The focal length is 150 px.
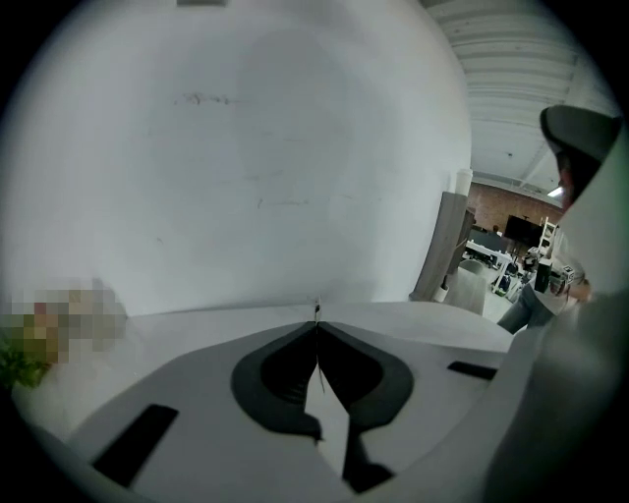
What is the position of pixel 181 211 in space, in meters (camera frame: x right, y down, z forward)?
(-0.179, -0.053, 0.157)

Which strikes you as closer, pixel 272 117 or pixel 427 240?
pixel 272 117

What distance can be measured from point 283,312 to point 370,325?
0.145 metres

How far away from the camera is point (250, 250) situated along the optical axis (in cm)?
22.8

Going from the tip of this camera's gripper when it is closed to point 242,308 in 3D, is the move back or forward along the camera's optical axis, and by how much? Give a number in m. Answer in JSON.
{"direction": "forward", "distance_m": 0.121}

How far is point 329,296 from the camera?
0.368 m

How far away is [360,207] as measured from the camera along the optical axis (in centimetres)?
32.3

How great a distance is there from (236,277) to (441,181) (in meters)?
0.899

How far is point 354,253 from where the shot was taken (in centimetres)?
36.7

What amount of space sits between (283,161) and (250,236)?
127 millimetres

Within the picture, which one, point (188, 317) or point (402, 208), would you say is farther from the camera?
point (402, 208)

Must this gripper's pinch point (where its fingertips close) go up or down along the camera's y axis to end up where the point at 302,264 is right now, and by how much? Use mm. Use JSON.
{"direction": "up", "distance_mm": 26}

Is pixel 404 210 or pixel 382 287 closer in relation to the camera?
pixel 404 210

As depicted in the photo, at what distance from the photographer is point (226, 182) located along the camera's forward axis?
6.92 inches

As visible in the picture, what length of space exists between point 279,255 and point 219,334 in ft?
0.521

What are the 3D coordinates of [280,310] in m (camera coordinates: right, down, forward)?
(-0.058, 0.103, 0.240)

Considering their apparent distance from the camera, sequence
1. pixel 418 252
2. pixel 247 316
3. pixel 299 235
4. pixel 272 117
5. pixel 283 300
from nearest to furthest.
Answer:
pixel 272 117
pixel 247 316
pixel 299 235
pixel 283 300
pixel 418 252

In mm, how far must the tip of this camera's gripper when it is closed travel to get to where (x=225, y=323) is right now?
180

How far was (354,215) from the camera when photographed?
0.322m

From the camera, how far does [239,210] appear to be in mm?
199

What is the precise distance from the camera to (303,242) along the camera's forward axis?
0.277 metres

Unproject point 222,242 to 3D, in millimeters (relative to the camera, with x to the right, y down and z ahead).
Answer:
(-137, -13, 201)

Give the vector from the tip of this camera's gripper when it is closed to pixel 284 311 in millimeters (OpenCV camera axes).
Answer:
(-59, 51, 130)

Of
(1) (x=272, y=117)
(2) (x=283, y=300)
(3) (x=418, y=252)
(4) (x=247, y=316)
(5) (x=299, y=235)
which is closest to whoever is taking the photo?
(1) (x=272, y=117)

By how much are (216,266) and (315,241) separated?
182mm

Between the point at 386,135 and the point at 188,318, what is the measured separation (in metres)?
0.555

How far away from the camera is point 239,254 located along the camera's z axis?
0.726 ft
